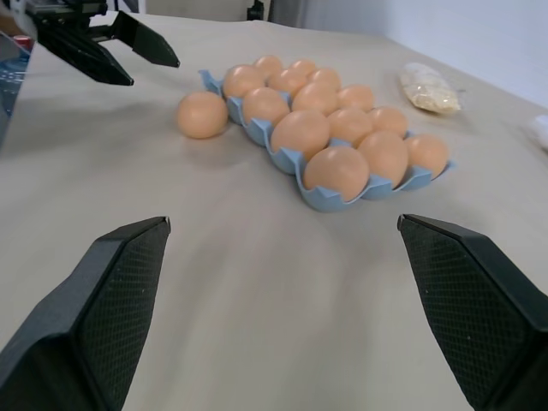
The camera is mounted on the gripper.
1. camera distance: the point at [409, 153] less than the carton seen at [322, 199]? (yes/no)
no
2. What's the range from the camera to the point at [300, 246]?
approximately 8.5 in
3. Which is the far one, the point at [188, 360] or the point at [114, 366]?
the point at [188, 360]
